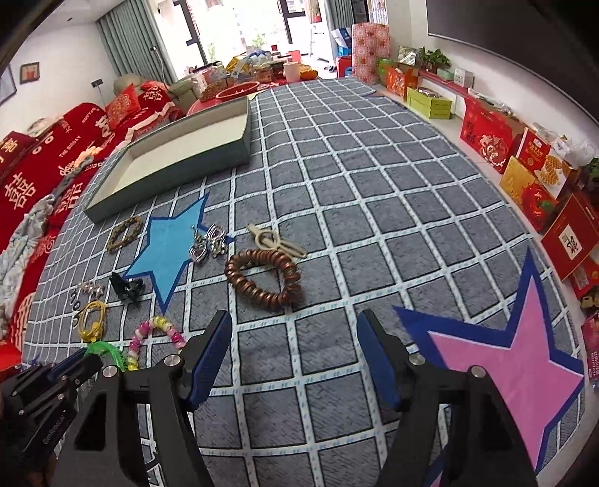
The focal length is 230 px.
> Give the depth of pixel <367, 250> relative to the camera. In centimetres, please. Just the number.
16.6
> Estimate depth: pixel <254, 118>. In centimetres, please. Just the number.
35.4
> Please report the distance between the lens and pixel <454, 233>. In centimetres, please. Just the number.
15.8
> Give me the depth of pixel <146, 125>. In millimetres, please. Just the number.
1324
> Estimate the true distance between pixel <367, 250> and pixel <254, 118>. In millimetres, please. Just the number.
330
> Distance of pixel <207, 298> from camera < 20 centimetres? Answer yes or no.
yes
